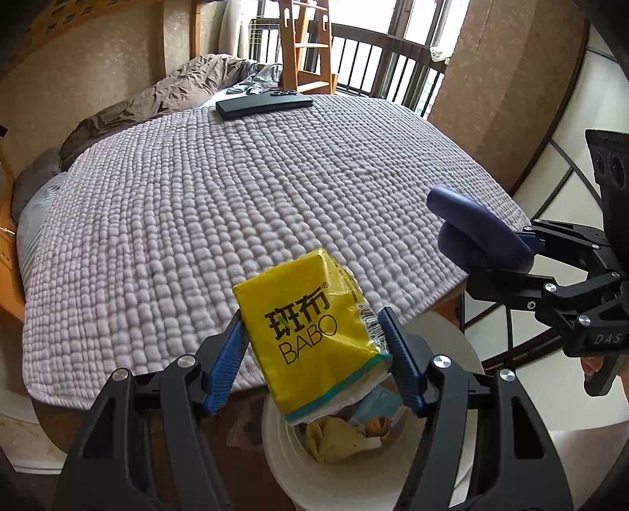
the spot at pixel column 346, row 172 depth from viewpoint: 10.3in
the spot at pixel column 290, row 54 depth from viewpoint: 35.2in
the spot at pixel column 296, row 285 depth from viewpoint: 4.3in
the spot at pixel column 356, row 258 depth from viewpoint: 7.7in
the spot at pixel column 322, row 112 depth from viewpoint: 14.1in
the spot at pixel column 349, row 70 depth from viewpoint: 67.0in
